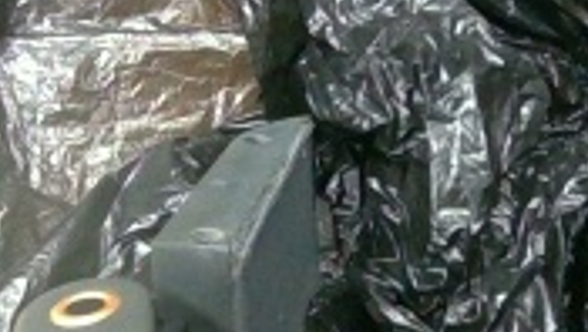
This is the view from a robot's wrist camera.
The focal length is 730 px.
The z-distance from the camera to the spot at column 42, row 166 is 0.17 m.
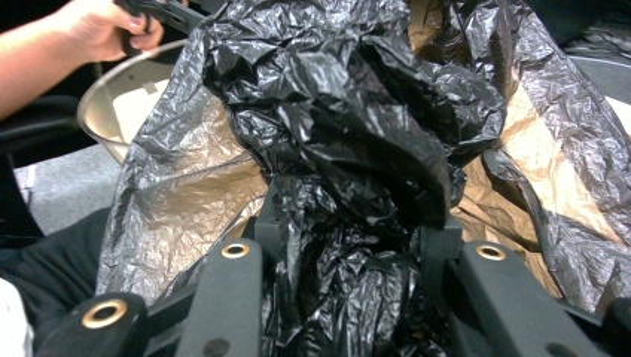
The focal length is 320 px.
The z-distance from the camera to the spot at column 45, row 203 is 1.28 m.
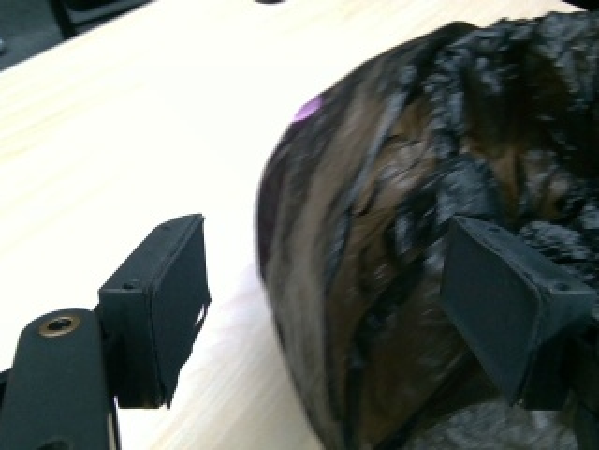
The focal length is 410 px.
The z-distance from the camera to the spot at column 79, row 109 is 0.37 m.
